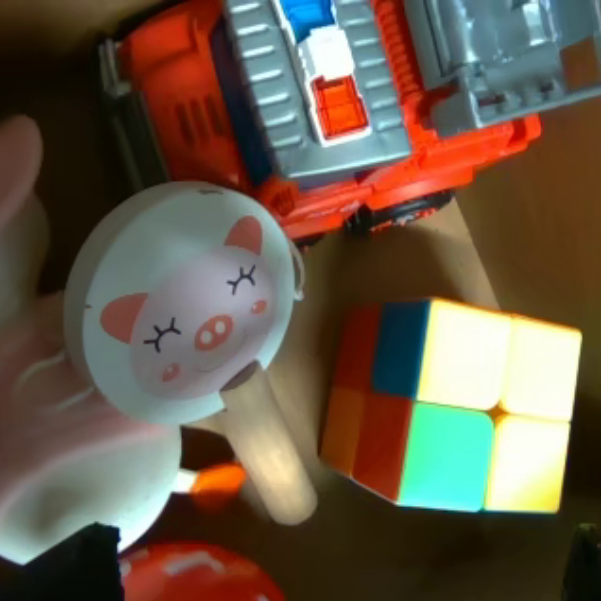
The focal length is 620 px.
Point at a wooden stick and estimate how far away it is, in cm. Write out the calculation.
Pixel: (256, 424)
Endpoints: (240, 462), (292, 440)
Size in pixels = √((292 − 240)² + (462 − 440)²) = 56 px
True size ≈ 1.6 cm
Distance from the camera = focal length × true size / size in pixels = 620 × 1.6 / 56 = 17.7 cm
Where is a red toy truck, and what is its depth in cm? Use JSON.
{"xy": [276, 104], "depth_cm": 11.2}
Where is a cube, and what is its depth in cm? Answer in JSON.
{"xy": [448, 414], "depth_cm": 15.0}
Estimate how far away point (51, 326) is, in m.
0.127
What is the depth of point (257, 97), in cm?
11.2
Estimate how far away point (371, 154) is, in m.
0.116
